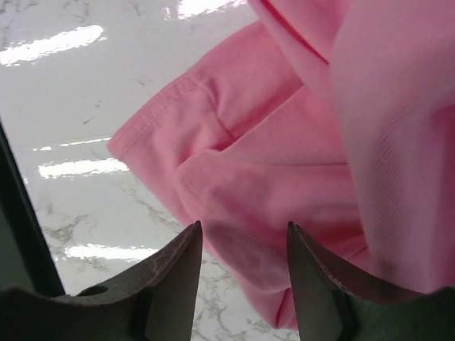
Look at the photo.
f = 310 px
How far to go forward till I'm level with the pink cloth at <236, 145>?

32 mm.

